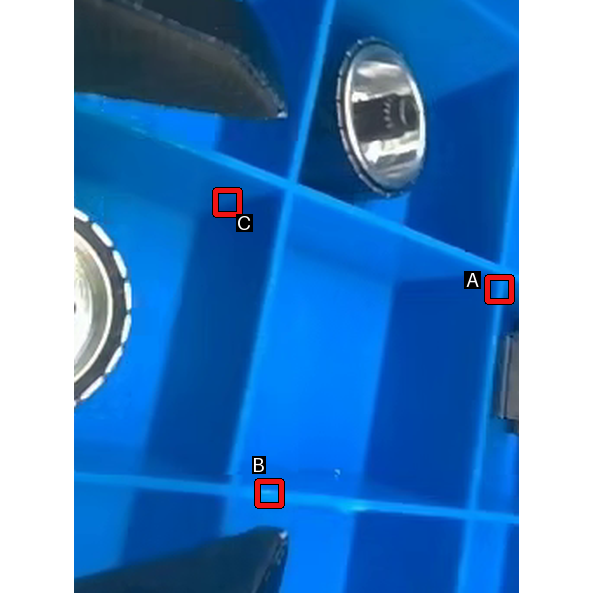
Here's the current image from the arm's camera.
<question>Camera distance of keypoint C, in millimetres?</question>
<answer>132 millimeters</answer>
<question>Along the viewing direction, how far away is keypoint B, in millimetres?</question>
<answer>117 millimeters</answer>
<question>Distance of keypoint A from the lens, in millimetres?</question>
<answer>149 millimeters</answer>
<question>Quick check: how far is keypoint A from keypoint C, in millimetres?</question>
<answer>62 millimeters</answer>
